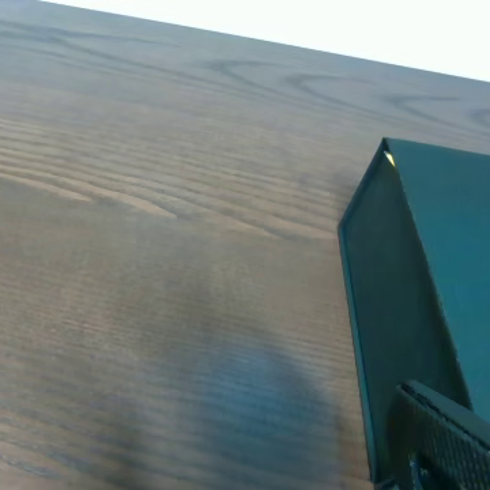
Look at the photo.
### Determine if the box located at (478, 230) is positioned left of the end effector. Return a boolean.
False

